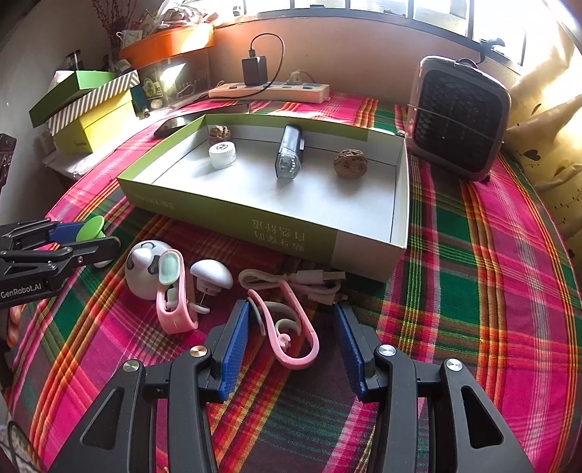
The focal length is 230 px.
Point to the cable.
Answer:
[310, 285]

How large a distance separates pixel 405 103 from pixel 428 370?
1.781 feet

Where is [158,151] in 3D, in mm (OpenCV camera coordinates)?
(-141, -93, 210)

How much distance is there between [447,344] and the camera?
0.106 meters

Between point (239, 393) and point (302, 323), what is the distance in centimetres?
5.0

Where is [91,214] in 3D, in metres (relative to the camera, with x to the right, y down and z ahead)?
(-0.234, -0.030, 0.200)

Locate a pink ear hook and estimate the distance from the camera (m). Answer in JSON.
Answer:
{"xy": [291, 335], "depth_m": 0.118}

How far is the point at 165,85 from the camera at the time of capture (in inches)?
17.41

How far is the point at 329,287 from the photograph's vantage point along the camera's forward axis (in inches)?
5.02

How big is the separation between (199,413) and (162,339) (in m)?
0.085

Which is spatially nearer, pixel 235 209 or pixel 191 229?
pixel 235 209

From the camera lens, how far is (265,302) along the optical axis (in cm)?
12.0

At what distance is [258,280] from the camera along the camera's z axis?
138 mm

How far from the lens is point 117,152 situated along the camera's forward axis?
309 millimetres

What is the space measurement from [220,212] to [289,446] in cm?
14.0

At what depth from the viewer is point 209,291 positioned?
0.400 ft

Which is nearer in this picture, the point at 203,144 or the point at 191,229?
the point at 191,229

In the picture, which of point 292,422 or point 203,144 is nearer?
point 292,422

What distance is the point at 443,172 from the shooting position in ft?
0.734
